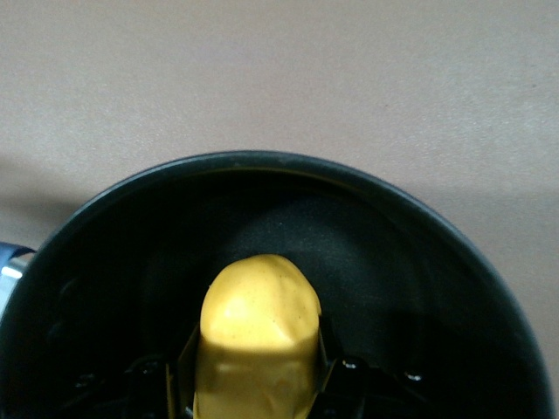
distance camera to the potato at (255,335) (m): 0.133
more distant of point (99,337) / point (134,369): point (99,337)
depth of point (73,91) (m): 0.183
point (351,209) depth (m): 0.165
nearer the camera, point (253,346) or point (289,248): point (253,346)
